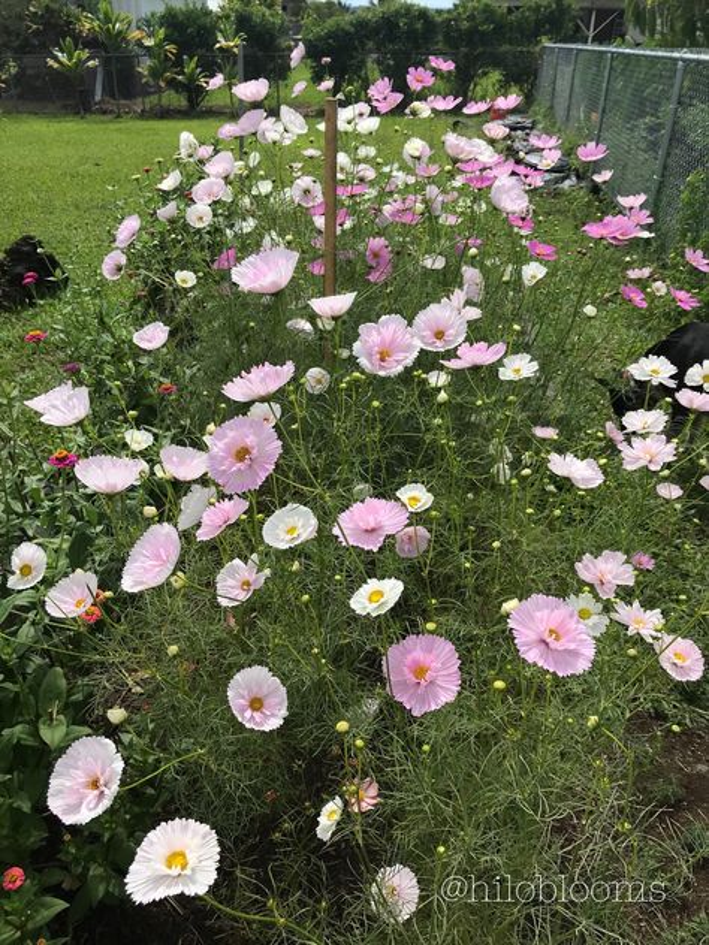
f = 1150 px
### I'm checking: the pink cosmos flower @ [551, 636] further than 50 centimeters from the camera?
Yes.

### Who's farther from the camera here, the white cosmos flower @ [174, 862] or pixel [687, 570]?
Pixel [687, 570].

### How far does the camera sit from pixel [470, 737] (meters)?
0.997 meters.

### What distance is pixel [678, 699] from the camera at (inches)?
47.2 inches.

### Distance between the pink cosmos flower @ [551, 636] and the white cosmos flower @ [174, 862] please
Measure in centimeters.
33.4 centimeters.

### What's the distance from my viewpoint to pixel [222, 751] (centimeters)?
104.4 centimeters.

